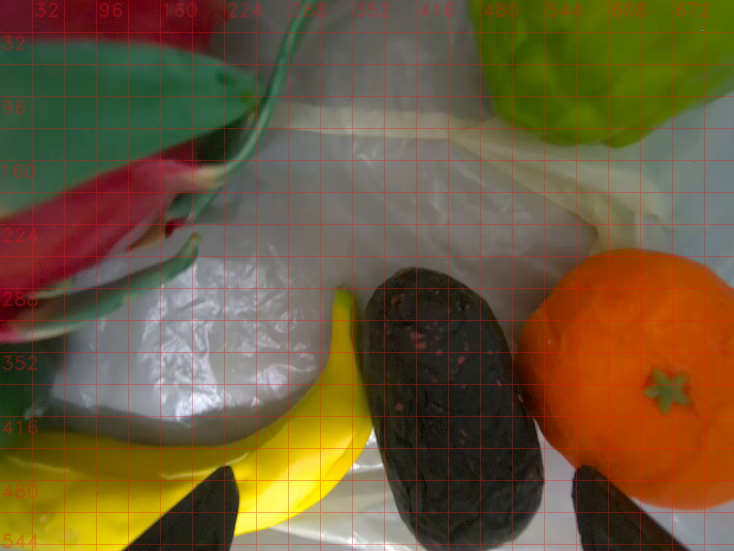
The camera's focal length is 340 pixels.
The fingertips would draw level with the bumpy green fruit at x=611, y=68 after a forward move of 0.02 metres.
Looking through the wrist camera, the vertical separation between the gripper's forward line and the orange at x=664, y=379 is 0.03 metres up.
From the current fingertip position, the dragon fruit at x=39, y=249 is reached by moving 0.07 metres to the left, 0.07 metres up and 0.00 metres back.
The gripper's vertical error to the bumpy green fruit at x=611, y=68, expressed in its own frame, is 0.09 metres up.
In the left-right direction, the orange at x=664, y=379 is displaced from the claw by 0.07 metres to the right.
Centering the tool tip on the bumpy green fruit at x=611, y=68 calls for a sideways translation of 0.04 metres to the right.
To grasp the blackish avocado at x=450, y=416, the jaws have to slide right.
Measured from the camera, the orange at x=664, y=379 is 0.09 metres away.
